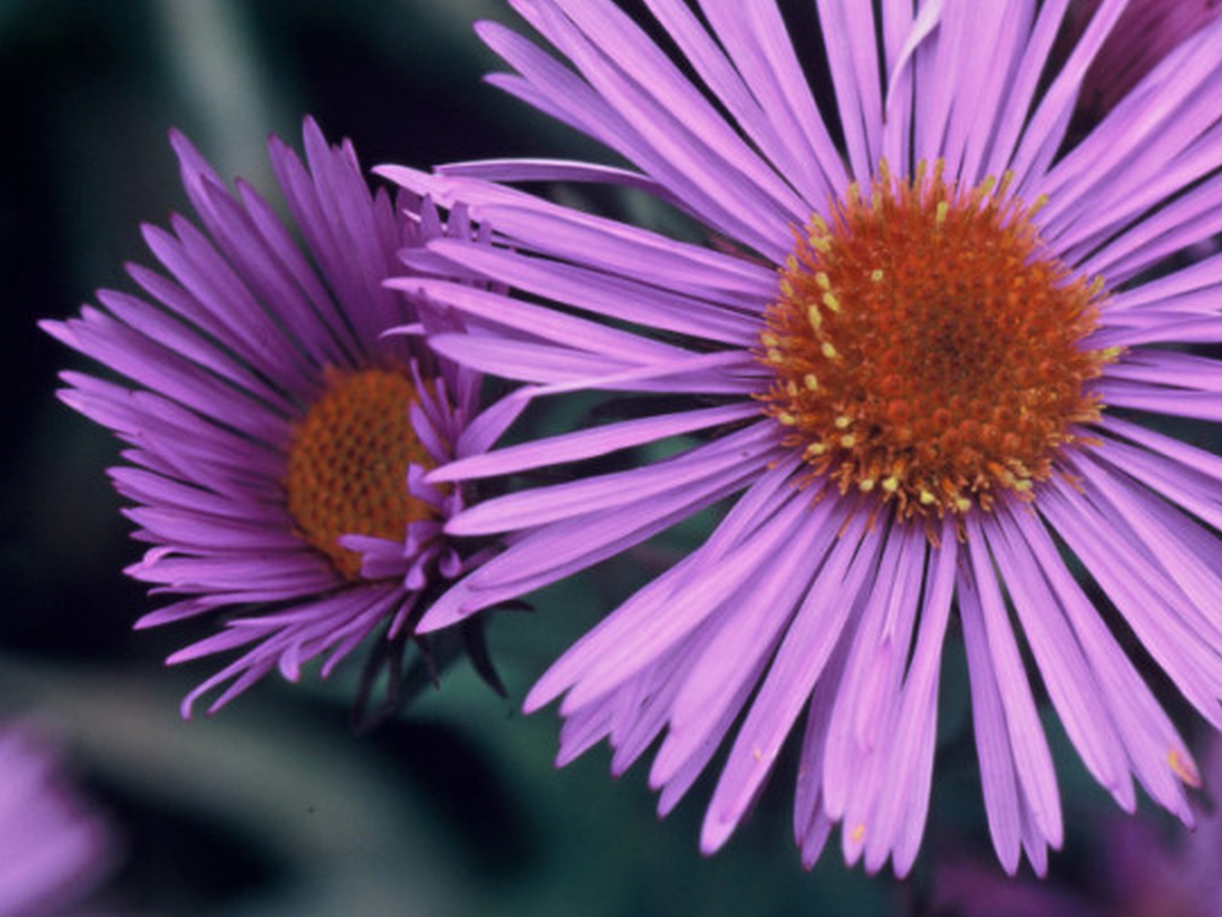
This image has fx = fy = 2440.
* **the surface at 1069,204 distance to camera:** 9 centimetres
* **the flower disc florets at 928,347 z distance from camera:** 9 centimetres
* **the surface at 854,388 camera range:** 9 centimetres
* **the purple aster flower at 924,358 z-depth:** 9 centimetres
* **camera-to-surface at 369,225 distance:** 8 centimetres
* **the surface at 668,134 camera depth:** 9 centimetres
